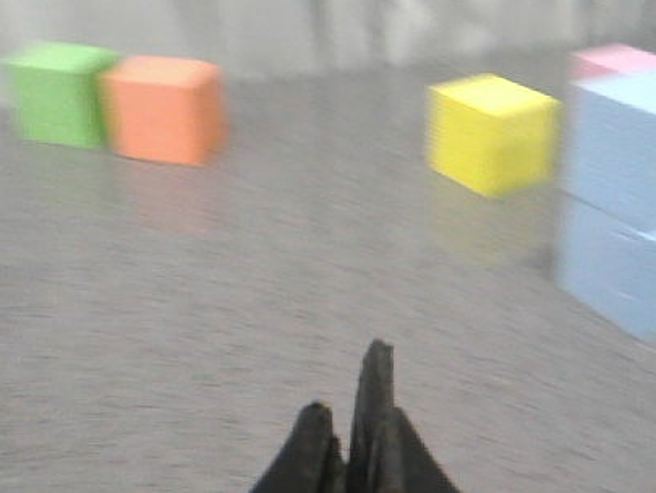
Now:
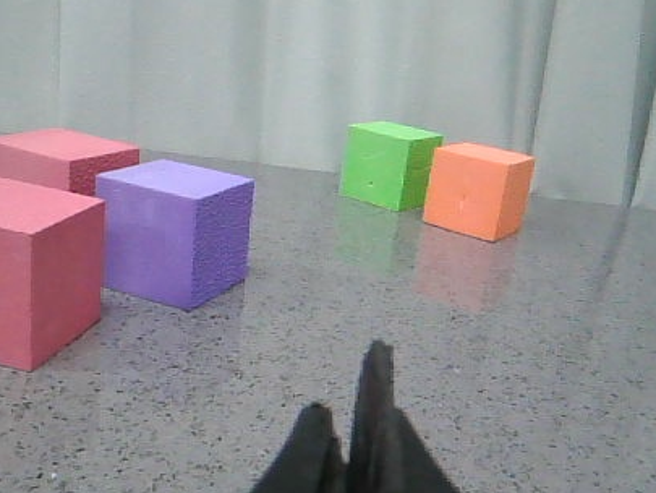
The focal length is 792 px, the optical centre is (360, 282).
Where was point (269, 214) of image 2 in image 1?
out of view
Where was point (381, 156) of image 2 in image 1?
[55, 92]
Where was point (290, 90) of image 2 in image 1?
out of view
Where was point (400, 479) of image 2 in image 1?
on the gripper
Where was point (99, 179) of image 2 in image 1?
out of view
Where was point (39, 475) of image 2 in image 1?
out of view
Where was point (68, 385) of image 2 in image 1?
out of view
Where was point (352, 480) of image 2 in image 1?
on the gripper
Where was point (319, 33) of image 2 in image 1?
out of view
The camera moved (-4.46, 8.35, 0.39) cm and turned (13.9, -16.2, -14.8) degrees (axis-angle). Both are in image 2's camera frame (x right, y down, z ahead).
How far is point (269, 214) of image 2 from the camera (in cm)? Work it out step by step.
Match in image 1: out of view, so can't triangulate
Estimated depth ≈ 59.6 cm
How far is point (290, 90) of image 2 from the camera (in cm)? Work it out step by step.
Match in image 1: out of view, so can't triangulate
Estimated depth ≈ 74.1 cm
